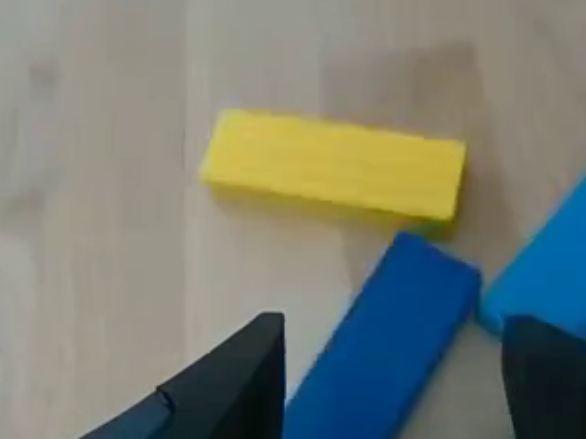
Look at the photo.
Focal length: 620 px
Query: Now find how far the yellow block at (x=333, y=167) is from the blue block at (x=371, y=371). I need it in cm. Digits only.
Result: 5.6
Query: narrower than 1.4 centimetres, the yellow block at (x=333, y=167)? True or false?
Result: False.
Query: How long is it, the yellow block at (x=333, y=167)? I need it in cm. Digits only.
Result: 7.2
